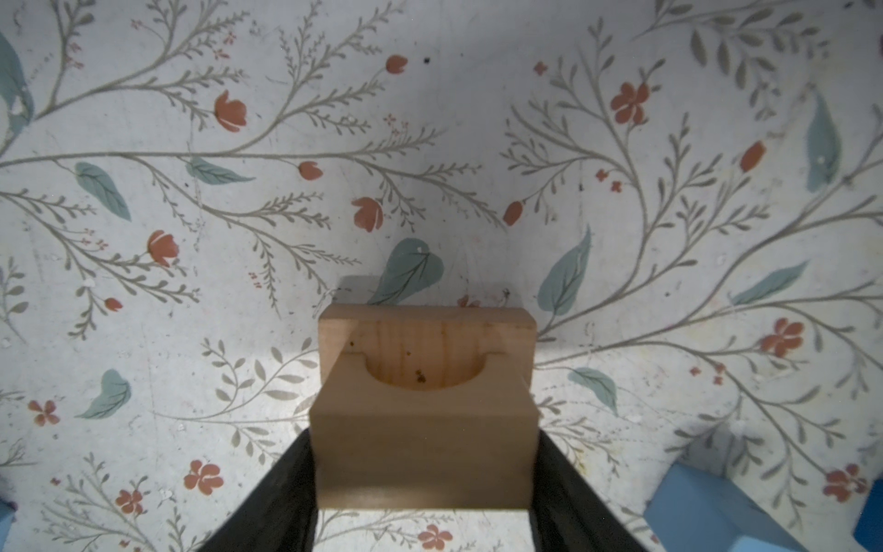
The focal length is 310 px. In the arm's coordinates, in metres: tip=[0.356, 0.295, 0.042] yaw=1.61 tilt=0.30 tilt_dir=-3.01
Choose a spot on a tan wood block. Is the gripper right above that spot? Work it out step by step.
Tan wood block: pixel (420, 430)
Spot straight below the gripper: (422, 445)
Error right in the image ~ 0.001 m
Error up in the image ~ 0.014 m
Image right, in the arm's axes = (cos(yaw), sin(yaw)) = (cos(1.61), sin(1.61)) = (-0.039, 0.999)
Image up, in the arm's axes = (-sin(yaw), cos(yaw)) = (-0.999, -0.039)
Move = error right * image right + error up * image up = 0.001 * (-0.039, 0.999) + 0.014 * (-0.999, -0.039) = (-0.014, 0.000) m
Goal = tip + move = (0.356, 0.295) + (-0.014, 0.000) = (0.342, 0.295) m
Distance to move = sqrt((-0.014)**2 + 0.000**2) = 0.014 m
Lined up (within 0.02 m)? 0.014 < 0.02, so yes
